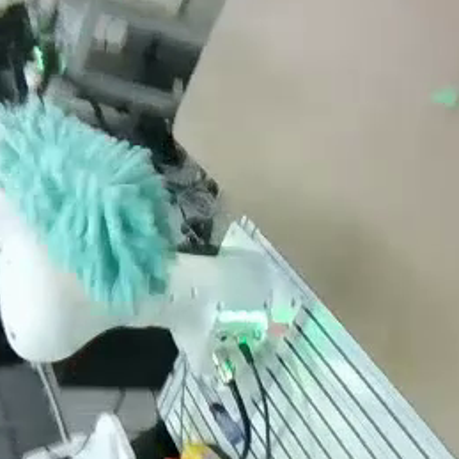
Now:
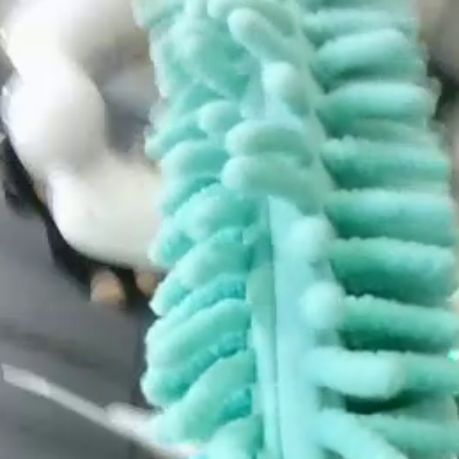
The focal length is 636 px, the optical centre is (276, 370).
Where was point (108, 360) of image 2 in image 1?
out of view
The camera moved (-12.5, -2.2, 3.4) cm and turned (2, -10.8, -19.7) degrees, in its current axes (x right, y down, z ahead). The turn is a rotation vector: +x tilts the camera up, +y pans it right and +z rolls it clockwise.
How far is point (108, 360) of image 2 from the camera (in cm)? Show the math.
Match in image 1: out of view, so can't triangulate
Depth ~ 416.3 cm
